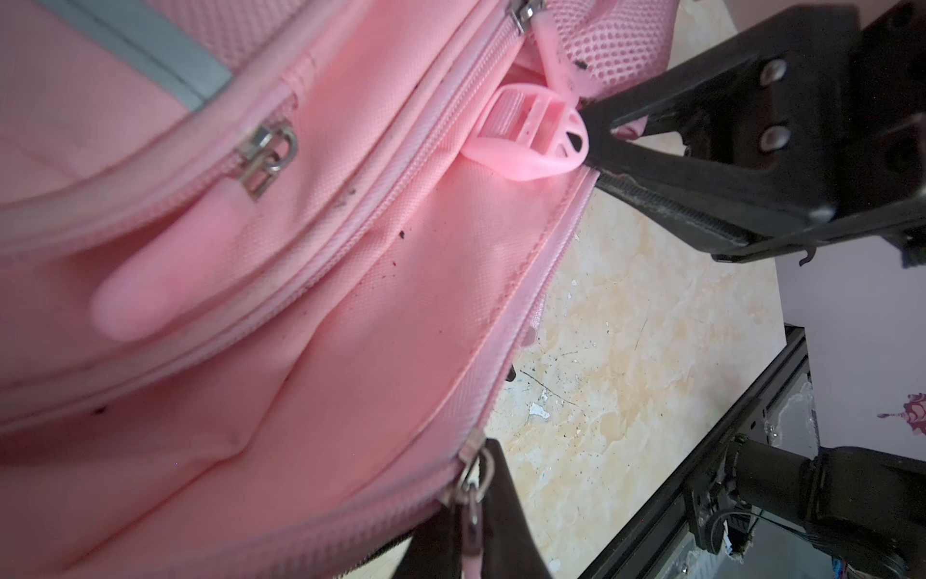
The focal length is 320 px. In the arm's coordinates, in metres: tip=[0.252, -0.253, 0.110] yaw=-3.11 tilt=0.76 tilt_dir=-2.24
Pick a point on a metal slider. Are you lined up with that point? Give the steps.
Metal slider: at (470, 469)
Going straight down, the gripper lands at: (373, 390)
Gap right in the image ≈ -0.010 m, after correcting for the viewing angle (in raw pixels, the point is right of the landing spot)
Gap up in the image ≈ 0.007 m, after correcting for the viewing angle (in raw pixels, the point is below the landing spot)
Image right, in the arm's axes = (cos(yaw), sin(yaw)) = (cos(-3.11), sin(-3.11)) = (-1.000, -0.032)
Image up, in the arm's axes = (-sin(yaw), cos(yaw)) = (0.032, -1.000)
Move = gap right × image right + gap up × image up = -0.010 × (-1.000, -0.032) + 0.007 × (0.032, -1.000) = (0.010, -0.007) m
Target = tip + move = (0.252, -0.253) + (0.010, -0.007) = (0.262, -0.260) m
Distance to move = √(0.010² + (-0.007)²) = 0.012 m
Lined up (within 0.02 m)? 0.012 < 0.02, so yes
